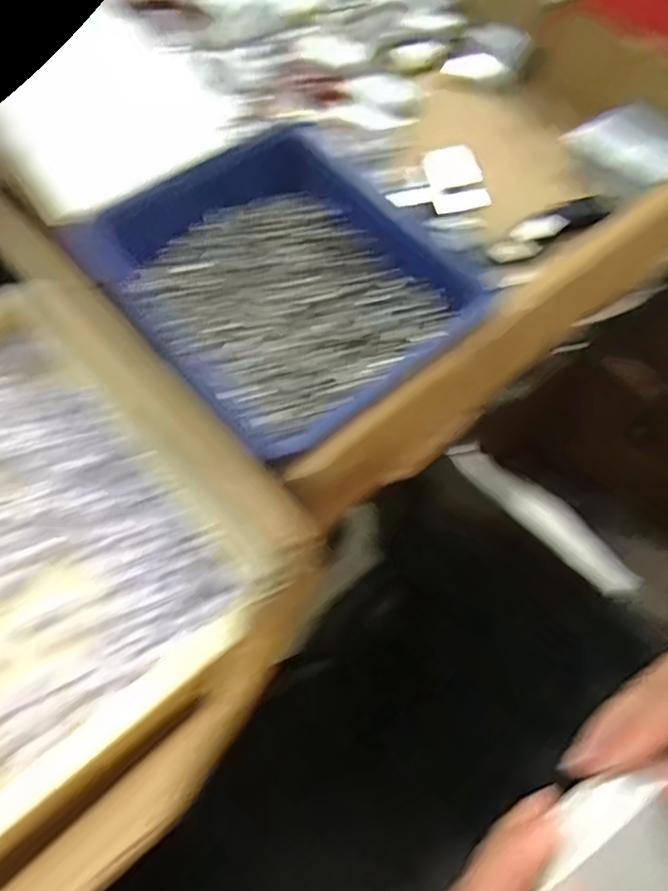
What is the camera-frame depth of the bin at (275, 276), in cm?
26.3
